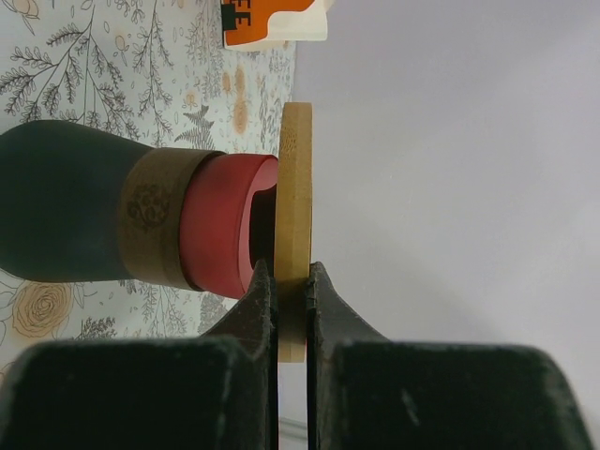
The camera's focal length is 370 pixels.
> camera to pixel (194,43) distance pls
(Unit: cm)
The distance between the lens and pixel (194,43) is 33.5 centimeters.
> Depth estimate for pixel (107,108), please. (Unit: cm)
The range from the camera to pixel (107,108) is 24.3 centimeters.
> Estimate the camera's range to pixel (349,291). (Unit: cm)
The scene depth at pixel (349,291) is 73.7 centimeters.
> From this vantage point, how far off is pixel (435,416) in cm?
From the lens, pixel (435,416) is about 3.0 centimeters away.
> What's the as-the-crow-flies distance from pixel (177,194) to pixel (107,108) in cm?
The direct distance between pixel (177,194) and pixel (107,108) works out to 13.4 centimeters.
> Depth-wise, which is further back, pixel (458,242) or pixel (177,194)?
Of pixel (458,242) and pixel (177,194), the one sitting further away is pixel (458,242).
> Pixel (349,291) from pixel (114,127), distance in cm?
Straight-line distance, pixel (349,291) to pixel (114,127): 57.2 centimeters.
> Depth of pixel (114,127) from the viewer in cm?
From where the picture was taken, pixel (114,127) is about 25.2 centimeters away.
